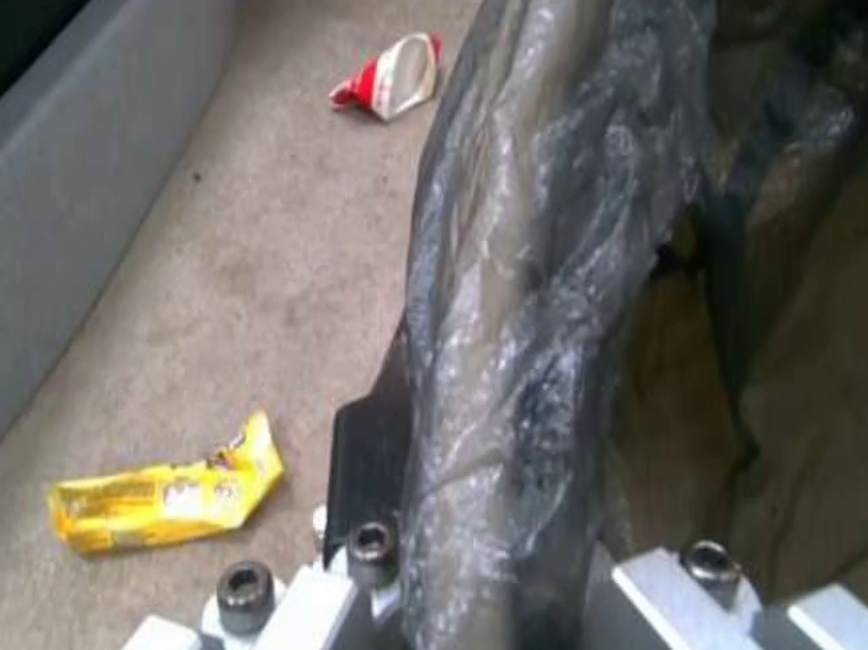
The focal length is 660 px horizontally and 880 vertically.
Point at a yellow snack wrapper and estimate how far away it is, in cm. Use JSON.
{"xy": [166, 496], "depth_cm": 56.8}
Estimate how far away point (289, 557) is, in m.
0.553
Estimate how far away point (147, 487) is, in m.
0.565
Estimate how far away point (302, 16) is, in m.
1.101
